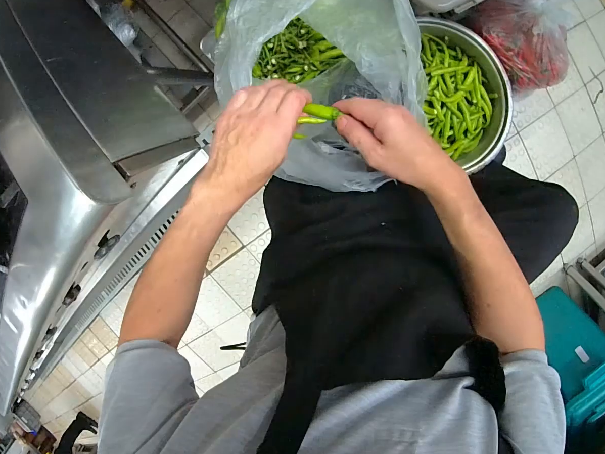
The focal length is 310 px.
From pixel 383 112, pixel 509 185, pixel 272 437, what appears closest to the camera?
pixel 272 437

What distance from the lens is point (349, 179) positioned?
0.37 metres

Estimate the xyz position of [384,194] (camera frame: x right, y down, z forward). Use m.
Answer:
(0.109, -0.044, 0.406)

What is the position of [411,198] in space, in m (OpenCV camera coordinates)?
(0.145, -0.039, 0.397)

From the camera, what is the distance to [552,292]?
1062mm

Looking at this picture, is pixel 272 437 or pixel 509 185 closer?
pixel 272 437

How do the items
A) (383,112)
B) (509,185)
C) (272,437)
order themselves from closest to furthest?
1. (272,437)
2. (383,112)
3. (509,185)

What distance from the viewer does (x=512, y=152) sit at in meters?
0.89

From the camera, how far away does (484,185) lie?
2.121 feet

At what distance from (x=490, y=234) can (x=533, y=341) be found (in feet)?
0.43

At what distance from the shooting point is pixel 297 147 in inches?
15.96

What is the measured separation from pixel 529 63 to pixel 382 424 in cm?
91.1

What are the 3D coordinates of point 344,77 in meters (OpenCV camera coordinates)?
(0.063, -0.223, 0.422)

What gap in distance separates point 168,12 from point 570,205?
4.340 ft

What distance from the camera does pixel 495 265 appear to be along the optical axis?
27.2 centimetres

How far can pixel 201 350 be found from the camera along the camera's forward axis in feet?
4.78

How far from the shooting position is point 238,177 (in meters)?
0.32

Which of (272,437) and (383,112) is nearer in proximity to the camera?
(272,437)

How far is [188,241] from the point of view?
31.7 cm

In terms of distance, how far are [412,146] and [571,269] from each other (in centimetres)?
132.4

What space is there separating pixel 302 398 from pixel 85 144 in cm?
27.7

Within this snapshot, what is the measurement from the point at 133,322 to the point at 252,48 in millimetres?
360
